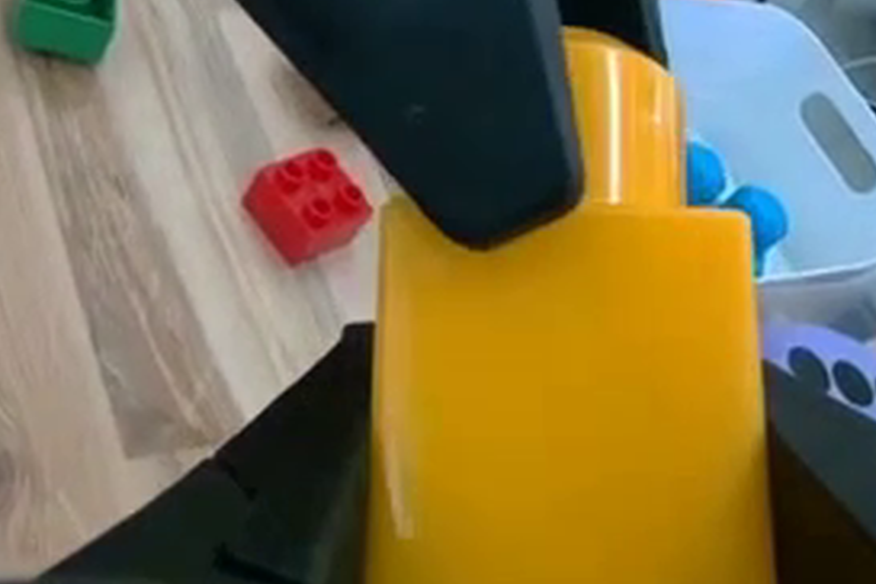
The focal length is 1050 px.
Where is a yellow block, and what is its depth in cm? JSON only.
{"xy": [566, 531], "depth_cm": 7.9}
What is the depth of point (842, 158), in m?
0.51
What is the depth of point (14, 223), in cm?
32.1
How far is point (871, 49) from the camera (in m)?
3.20
